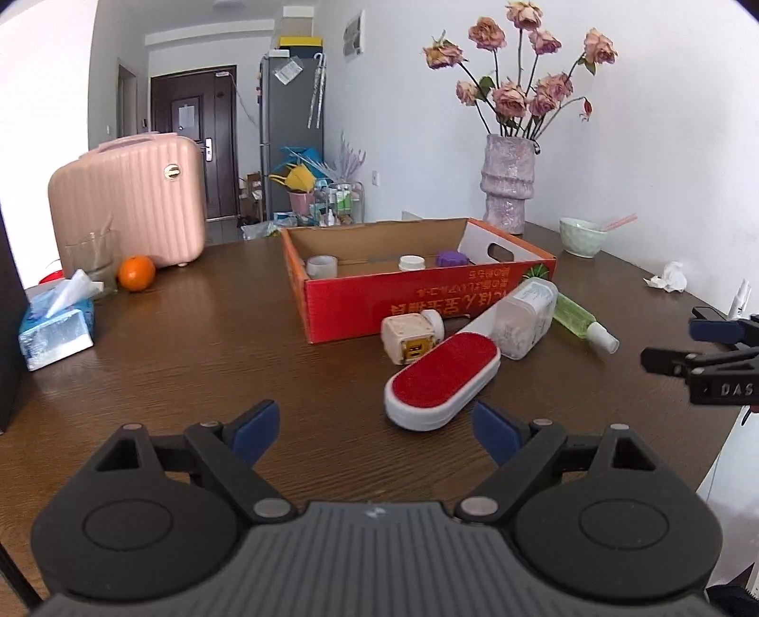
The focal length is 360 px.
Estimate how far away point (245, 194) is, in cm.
403.5
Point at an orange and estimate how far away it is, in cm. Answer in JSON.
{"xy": [138, 271], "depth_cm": 46.0}
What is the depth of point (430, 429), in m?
0.249
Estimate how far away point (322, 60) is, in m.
2.509
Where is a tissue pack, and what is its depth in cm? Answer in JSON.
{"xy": [72, 328], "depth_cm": 30.7}
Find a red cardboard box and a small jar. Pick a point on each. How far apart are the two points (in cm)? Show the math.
Red cardboard box: at (370, 290), depth ≈ 35.0 cm
Small jar: at (412, 335), depth ≈ 32.4 cm
Gap across the image ≈ 5.8 cm
Depth gap = 35.0 - 32.4 = 2.6 cm
Distance = sqrt(gap across the image^2 + depth gap^2) = sqrt(5.8^2 + 2.6^2) = 6.4 cm
